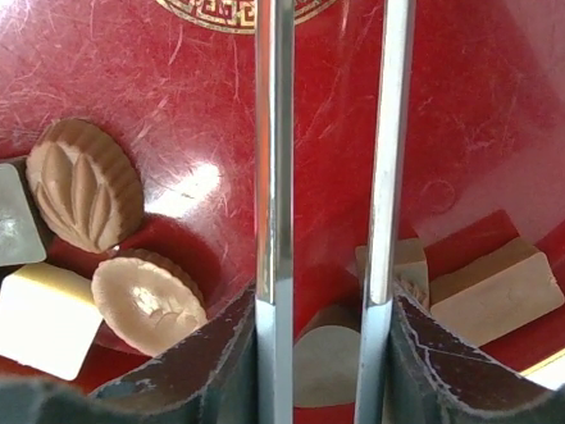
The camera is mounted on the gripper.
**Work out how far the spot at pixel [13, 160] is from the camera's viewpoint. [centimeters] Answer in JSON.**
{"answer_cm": 14.5}

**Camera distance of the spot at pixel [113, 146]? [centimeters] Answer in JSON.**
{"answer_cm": 15.3}

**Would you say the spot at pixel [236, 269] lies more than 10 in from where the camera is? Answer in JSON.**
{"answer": false}

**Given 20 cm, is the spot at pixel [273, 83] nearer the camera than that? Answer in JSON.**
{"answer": true}

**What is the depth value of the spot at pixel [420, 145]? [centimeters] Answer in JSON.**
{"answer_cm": 15.5}

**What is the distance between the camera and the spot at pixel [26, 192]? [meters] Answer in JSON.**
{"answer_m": 0.144}

